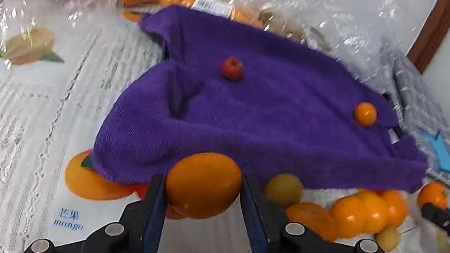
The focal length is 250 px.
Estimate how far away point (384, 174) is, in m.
0.206
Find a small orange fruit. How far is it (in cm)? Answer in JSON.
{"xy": [309, 215], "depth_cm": 13.7}
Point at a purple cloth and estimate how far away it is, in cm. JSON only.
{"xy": [288, 116], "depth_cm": 24.7}
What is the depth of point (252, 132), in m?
0.210
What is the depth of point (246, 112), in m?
0.229
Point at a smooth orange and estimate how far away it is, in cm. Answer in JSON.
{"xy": [204, 183], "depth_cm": 10.7}
